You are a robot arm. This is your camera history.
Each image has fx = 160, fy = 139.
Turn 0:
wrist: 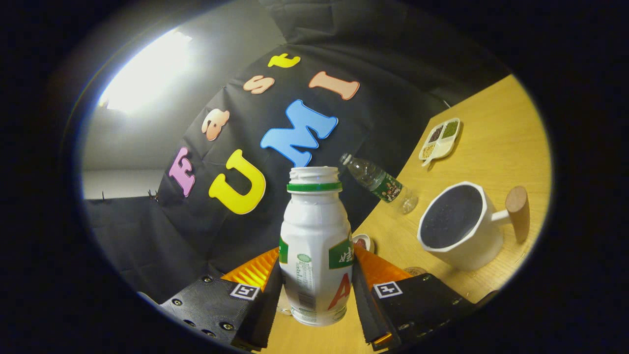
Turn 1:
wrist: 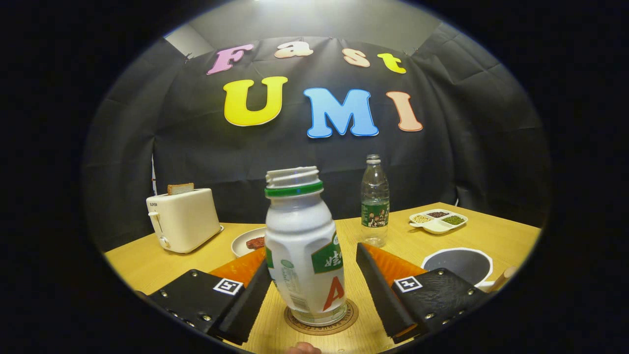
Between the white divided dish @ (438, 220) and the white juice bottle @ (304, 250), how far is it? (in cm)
44.9cm
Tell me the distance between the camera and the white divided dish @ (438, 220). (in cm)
35.7cm
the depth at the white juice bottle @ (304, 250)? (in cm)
8.7cm
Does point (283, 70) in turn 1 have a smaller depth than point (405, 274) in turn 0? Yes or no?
no
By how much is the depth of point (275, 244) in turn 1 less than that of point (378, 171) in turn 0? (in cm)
25.3cm
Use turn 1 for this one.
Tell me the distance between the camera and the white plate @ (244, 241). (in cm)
30.8cm
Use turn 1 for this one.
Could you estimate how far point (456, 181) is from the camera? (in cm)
78.0cm
